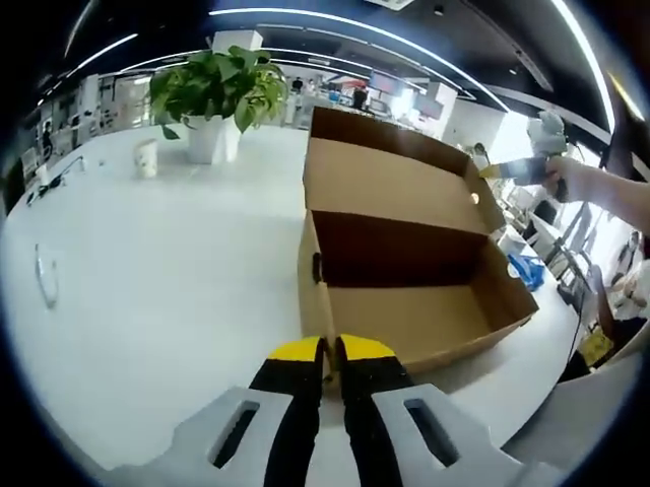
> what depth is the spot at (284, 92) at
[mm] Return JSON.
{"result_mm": 449}
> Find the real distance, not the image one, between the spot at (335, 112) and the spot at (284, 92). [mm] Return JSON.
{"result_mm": 307}
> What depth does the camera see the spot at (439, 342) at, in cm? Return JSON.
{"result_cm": 22.0}
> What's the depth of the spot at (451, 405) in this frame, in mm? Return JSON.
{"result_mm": 46}
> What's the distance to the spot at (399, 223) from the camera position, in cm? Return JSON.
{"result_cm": 22.4}
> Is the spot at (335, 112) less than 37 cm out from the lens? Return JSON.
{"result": true}
